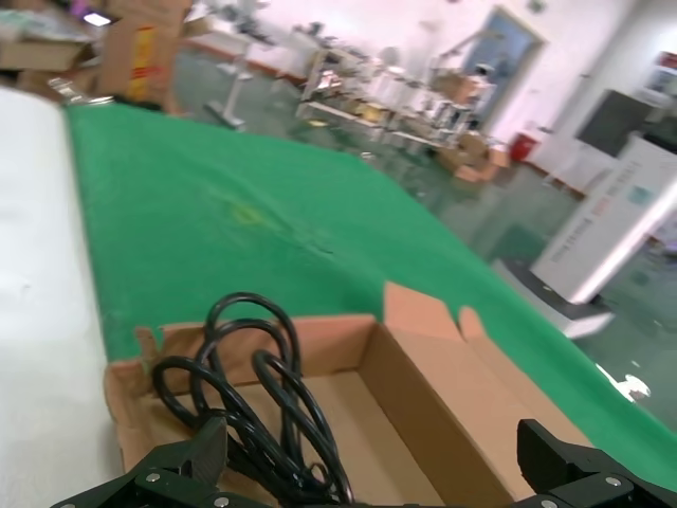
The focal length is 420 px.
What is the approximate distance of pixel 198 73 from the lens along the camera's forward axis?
4077 millimetres

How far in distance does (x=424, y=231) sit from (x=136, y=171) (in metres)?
0.46

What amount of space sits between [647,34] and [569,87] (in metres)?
1.01

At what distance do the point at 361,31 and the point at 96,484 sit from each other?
5108 mm

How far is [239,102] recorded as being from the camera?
3783 millimetres

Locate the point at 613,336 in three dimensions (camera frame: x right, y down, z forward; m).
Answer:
(1.775, 0.518, 2.675)

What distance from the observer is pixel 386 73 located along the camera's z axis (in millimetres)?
4587

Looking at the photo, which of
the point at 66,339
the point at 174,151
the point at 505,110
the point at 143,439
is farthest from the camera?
the point at 505,110

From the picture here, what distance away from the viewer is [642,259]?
467.5cm

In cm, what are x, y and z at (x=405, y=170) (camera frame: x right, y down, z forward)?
(62.9, -83.0, 402.5)

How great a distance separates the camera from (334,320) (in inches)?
12.88

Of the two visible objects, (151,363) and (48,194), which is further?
(48,194)

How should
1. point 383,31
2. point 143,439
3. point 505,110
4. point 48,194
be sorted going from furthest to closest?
point 505,110 > point 383,31 > point 48,194 > point 143,439

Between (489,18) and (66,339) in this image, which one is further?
(489,18)

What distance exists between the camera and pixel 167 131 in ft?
2.03

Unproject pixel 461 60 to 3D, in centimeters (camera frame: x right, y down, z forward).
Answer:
(155.4, -251.4, 529.0)

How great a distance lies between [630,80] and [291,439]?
272.01 inches

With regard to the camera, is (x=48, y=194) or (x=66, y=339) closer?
(x=66, y=339)

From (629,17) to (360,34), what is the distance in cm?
379.4

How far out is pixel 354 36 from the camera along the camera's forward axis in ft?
15.05

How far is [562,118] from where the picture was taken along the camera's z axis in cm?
604.2

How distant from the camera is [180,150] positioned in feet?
1.91

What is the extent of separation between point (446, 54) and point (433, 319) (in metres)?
5.47
